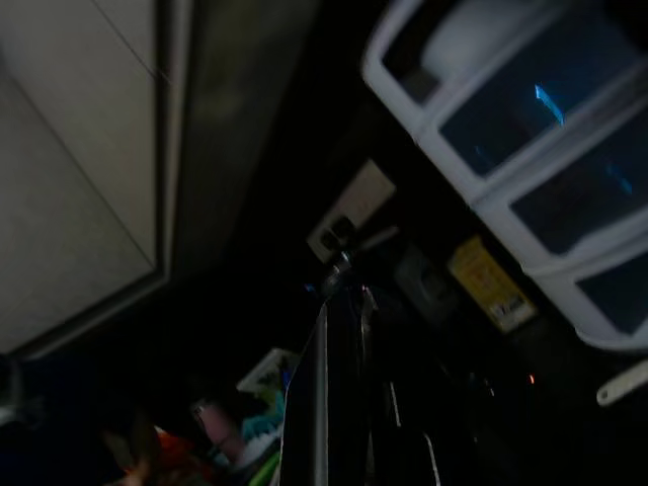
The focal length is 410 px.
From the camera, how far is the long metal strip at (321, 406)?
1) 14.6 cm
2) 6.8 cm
2)
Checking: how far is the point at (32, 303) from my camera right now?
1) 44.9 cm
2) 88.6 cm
2)
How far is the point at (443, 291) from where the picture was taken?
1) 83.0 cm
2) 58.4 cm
2)
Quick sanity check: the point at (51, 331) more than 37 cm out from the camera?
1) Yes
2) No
1)
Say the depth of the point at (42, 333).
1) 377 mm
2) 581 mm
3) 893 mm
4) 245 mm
3)
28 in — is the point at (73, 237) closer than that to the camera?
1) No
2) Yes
1)
